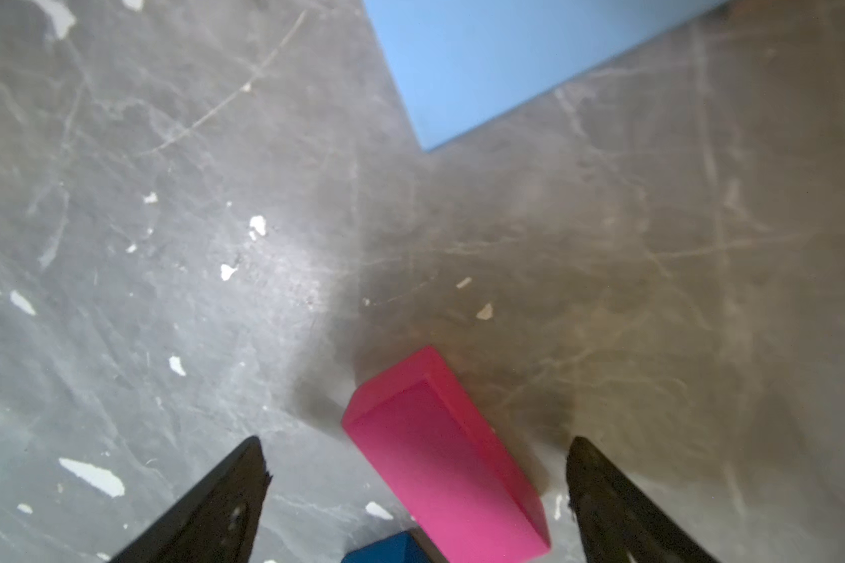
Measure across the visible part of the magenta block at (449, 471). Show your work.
Actual size ~ 3.1 cm
Edges: (404, 503), (497, 438)
Size in pixels = sqrt((497 - 404)**2 + (503 - 438)**2) = 113 px
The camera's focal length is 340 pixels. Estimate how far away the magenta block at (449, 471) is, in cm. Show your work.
Depth = focal length * actual size / size in pixels = 340 * 3.1 / 113 = 9.3 cm
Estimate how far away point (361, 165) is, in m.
0.084
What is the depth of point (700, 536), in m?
0.101
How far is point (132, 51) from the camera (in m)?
0.083
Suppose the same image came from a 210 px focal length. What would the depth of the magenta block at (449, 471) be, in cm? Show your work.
Depth = focal length * actual size / size in pixels = 210 * 3.1 / 113 = 5.8 cm
